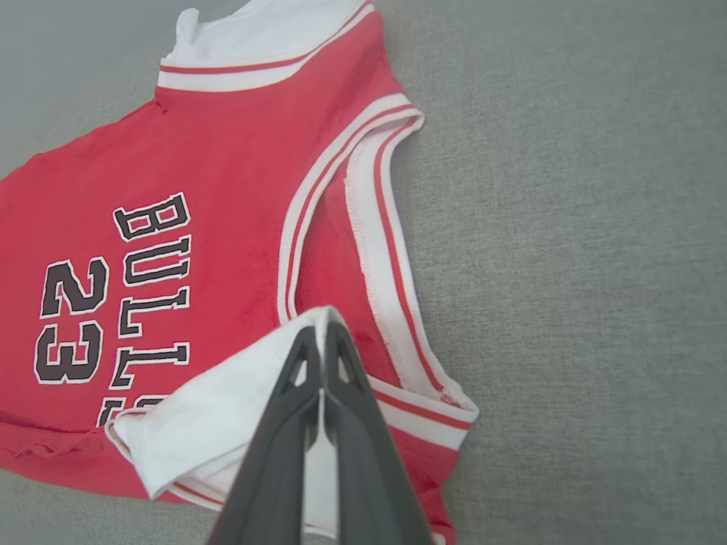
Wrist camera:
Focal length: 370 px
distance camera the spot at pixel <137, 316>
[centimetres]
20.4 cm

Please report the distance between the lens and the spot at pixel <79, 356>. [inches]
8.4 in

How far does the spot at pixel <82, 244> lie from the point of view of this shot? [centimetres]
23.6 cm

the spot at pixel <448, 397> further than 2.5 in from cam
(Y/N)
Y

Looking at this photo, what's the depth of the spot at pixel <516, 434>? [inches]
5.5 in

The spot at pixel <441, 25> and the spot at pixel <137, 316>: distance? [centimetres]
23.5 cm

